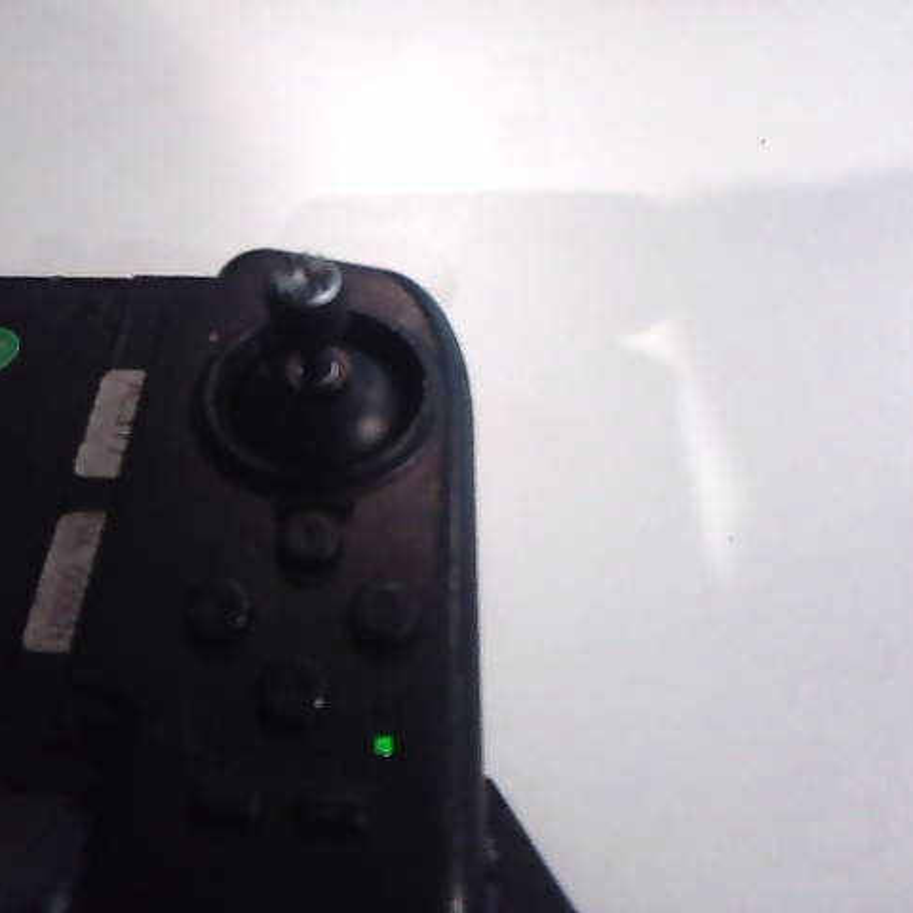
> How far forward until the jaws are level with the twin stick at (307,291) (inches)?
1.1
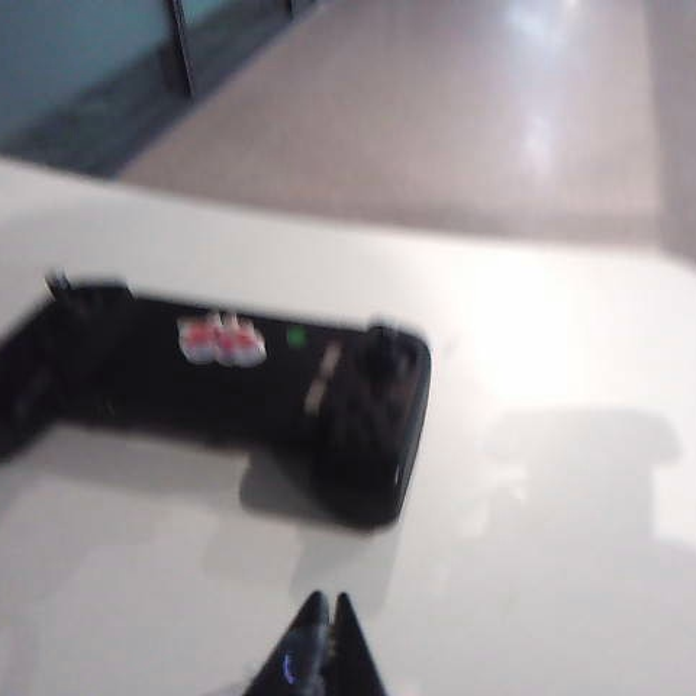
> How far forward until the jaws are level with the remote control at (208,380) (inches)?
8.0
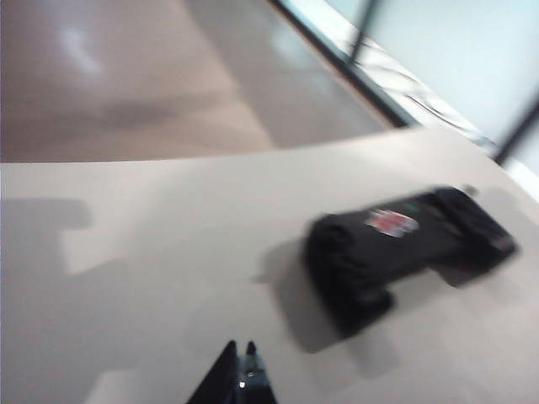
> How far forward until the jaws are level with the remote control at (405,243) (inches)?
10.0
